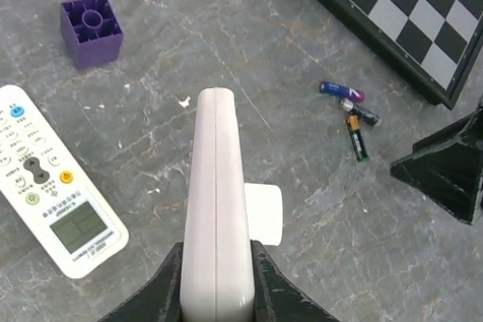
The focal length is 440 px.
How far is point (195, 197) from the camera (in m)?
0.124
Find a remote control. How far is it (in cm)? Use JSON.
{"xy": [4, 130], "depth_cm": 27.8}
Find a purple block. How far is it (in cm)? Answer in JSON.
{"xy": [90, 30], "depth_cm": 29.2}
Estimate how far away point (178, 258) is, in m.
0.124
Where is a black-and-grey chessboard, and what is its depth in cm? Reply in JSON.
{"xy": [416, 0], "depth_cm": 43.8}
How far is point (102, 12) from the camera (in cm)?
30.5
